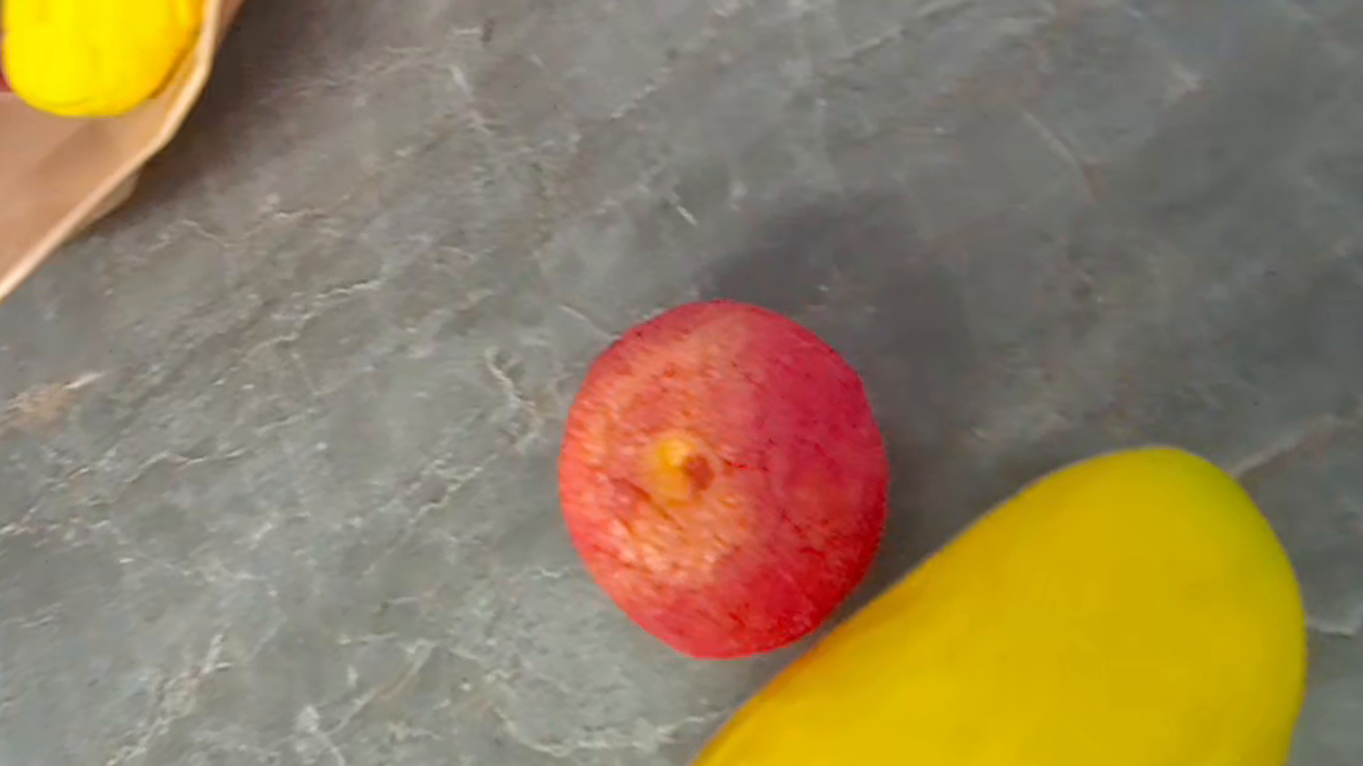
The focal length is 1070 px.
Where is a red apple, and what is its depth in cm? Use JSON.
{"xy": [723, 460], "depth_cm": 16.1}
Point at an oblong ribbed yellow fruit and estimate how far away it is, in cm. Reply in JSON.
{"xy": [1074, 659], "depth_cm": 13.6}
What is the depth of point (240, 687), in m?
0.253
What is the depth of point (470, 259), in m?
0.245
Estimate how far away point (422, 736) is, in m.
0.229
